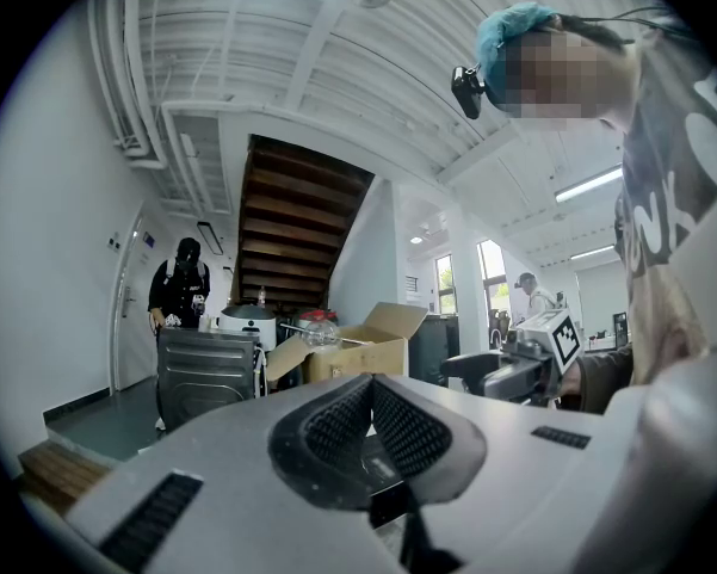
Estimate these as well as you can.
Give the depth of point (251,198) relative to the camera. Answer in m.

1.65m

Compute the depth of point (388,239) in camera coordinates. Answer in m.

1.60m

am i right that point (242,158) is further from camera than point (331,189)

nope

